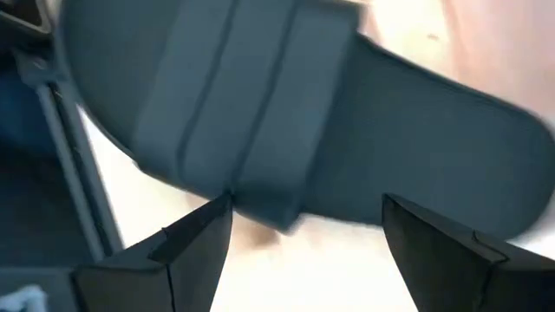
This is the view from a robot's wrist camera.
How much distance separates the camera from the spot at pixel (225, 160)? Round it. 0.11 metres.
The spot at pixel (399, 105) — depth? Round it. 0.16 metres.
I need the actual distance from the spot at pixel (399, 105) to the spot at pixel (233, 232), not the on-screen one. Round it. 0.12 metres.
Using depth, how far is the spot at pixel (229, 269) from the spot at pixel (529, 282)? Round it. 0.15 metres.
